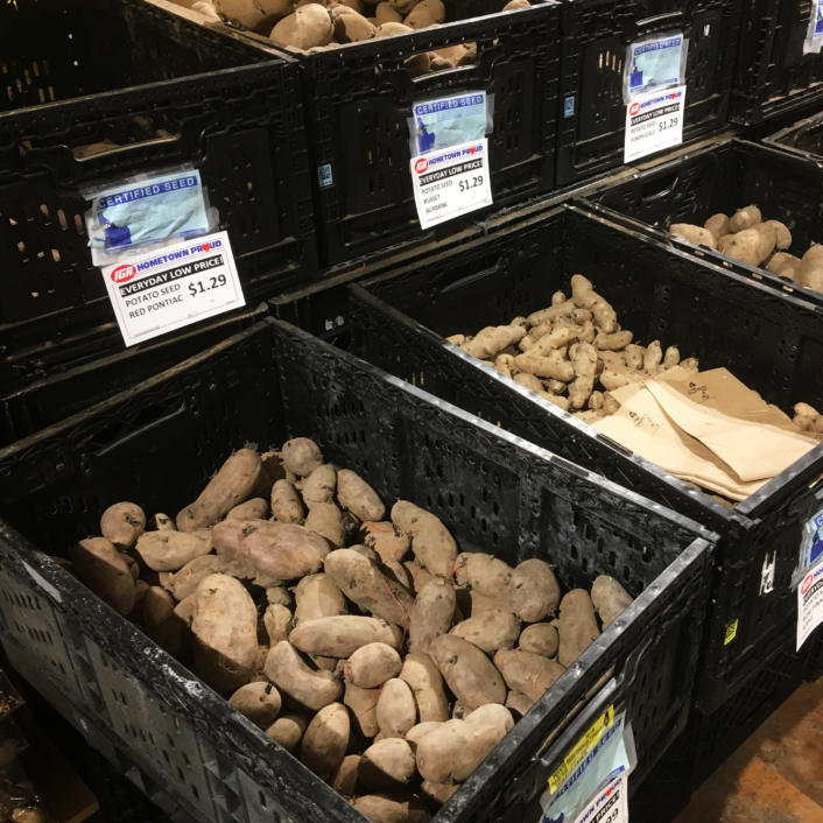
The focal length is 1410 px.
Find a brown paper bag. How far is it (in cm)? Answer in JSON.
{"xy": [733, 430], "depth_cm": 137.1}
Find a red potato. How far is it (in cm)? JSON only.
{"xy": [223, 491], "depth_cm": 128.1}
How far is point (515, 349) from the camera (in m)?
1.529
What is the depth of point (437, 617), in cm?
117.4
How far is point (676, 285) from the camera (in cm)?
150.1
